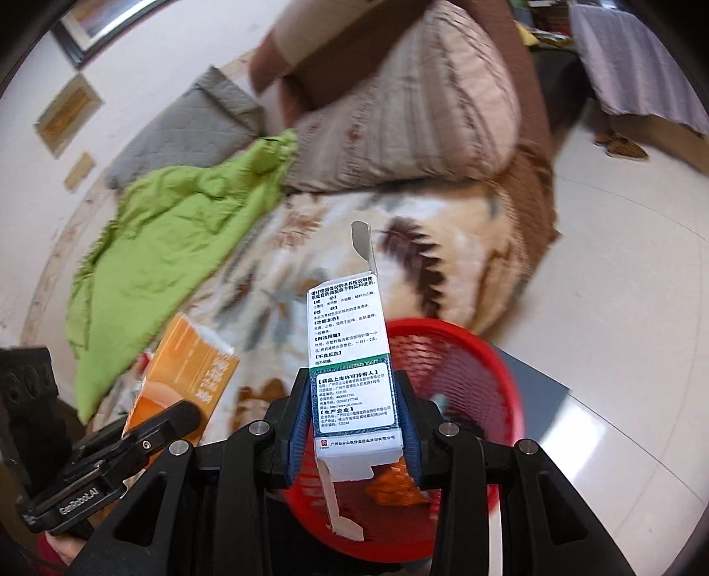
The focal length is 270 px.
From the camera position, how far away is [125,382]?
24.28 inches

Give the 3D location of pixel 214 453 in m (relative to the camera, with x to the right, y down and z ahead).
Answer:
(-0.043, 0.046, 0.069)

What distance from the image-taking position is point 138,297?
69.0cm

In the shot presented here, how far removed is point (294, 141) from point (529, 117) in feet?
2.023

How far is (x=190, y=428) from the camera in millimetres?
118

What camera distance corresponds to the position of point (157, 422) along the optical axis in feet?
0.352

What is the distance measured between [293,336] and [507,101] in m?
0.432

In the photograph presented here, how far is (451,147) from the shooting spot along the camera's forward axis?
274 mm

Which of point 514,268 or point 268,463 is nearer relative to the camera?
point 268,463

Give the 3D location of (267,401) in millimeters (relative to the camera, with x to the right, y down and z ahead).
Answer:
(-97, 113, 299)

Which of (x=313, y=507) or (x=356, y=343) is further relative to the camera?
(x=313, y=507)

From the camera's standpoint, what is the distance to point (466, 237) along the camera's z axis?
309mm

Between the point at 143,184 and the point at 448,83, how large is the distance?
0.973 m

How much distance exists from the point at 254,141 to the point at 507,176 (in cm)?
93.0

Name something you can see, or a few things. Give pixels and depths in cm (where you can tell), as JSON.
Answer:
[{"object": "white medicine box", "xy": [349, 354], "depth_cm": 10.7}, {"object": "orange wrapper", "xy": [394, 483]}, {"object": "grey pillow", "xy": [191, 119], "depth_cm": 70.8}, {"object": "orange carton", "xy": [186, 377]}]

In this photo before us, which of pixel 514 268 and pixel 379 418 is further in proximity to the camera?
pixel 514 268

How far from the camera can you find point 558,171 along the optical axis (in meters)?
0.791

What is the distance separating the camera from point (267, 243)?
22.68 inches
